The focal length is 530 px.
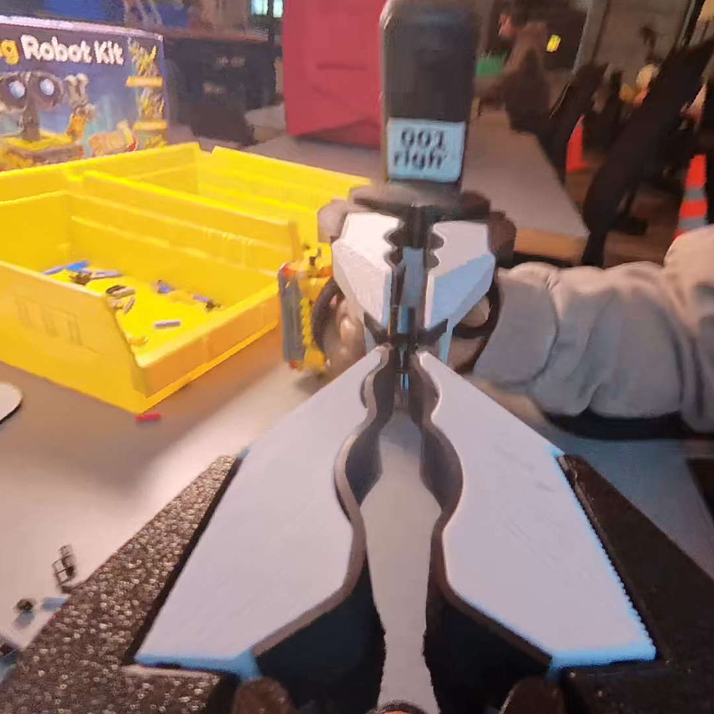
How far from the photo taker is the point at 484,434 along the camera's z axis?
99mm

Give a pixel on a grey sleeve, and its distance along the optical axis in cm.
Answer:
(668, 319), 36.5 cm

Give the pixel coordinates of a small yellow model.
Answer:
[300,319]

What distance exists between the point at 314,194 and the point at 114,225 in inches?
9.77

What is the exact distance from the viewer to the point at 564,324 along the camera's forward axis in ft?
1.230

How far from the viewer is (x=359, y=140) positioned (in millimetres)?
1123

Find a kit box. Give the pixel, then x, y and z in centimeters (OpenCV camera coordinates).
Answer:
(54, 80), at (-30.7, -28.2, 62.8)

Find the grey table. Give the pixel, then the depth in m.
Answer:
(67,489), 0.345 m

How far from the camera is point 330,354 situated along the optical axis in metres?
0.283

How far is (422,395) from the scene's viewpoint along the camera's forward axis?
12.3 centimetres

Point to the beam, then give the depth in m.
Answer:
(405, 325), 0.169 m

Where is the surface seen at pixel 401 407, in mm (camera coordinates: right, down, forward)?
(42, 45, 437)

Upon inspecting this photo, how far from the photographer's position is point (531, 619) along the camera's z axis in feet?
0.207

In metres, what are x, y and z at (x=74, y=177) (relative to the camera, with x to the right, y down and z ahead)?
(-0.290, -0.183, 0.622)

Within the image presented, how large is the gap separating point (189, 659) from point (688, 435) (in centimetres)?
46.0

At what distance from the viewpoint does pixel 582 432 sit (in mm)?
418

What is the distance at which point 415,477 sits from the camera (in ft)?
1.211
